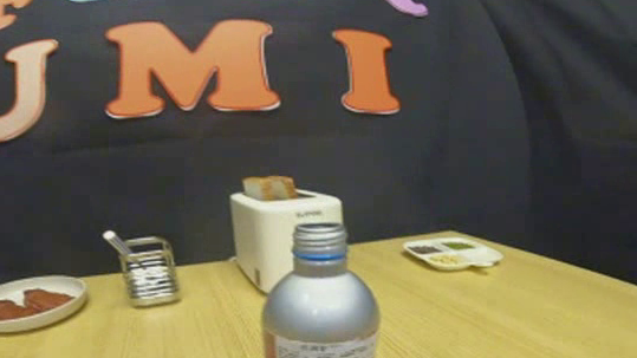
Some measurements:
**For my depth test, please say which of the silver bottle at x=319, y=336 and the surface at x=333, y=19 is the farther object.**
surface at x=333, y=19

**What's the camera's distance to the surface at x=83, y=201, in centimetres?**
60.7

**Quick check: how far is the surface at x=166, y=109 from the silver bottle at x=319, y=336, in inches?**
23.1

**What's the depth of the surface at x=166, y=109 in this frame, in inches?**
25.4

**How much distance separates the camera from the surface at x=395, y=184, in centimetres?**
80.1

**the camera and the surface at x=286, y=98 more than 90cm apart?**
no

